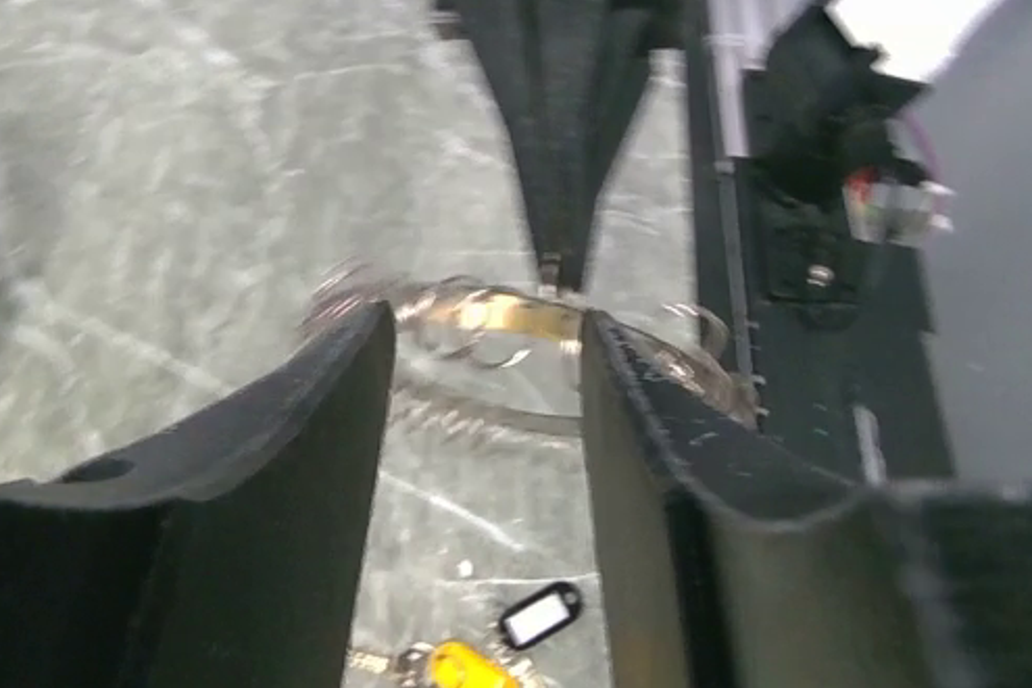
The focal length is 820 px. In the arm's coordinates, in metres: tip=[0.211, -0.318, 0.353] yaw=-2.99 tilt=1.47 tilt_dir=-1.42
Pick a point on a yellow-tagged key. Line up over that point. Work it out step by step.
Yellow-tagged key: pixel (465, 674)
Spot straight below the gripper: (490, 620)
Offset right in the picture ≈ -0.012 m
Offset up in the picture ≈ -0.026 m
Picture right, in the arm's axes = (cos(yaw), sin(yaw)) = (cos(-2.99), sin(-2.99)) = (-0.989, -0.151)
Picture up, in the arm's axes = (-sin(yaw), cos(yaw)) = (0.151, -0.989)
Move = offset right × picture right + offset up × picture up = -0.012 × (-0.989, -0.151) + (-0.026) × (0.151, -0.989) = (0.008, 0.028) m
Target = tip + move = (0.211, -0.318) + (0.008, 0.028) = (0.219, -0.290) m
Distance to move = √(0.008² + 0.028²) = 0.029 m
Lined up before the move (within 0.02 m)? 0.029 ≥ 0.02, so no
